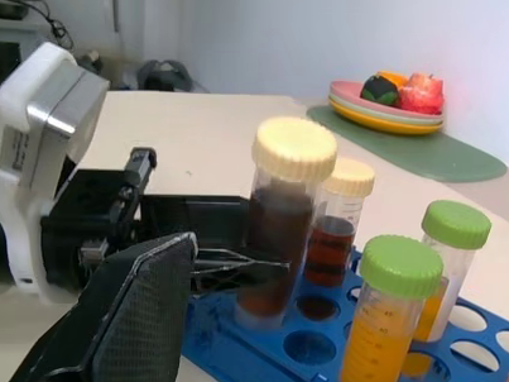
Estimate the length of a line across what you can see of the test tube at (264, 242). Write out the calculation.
True size ≈ 10.4 cm
Edges: (239, 321), (305, 120)
Apparent size = √((305 - 239)² + (321 - 120)²) = 212 px
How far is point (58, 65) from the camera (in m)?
0.179
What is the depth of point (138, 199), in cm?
23.8
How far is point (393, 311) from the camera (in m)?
0.204
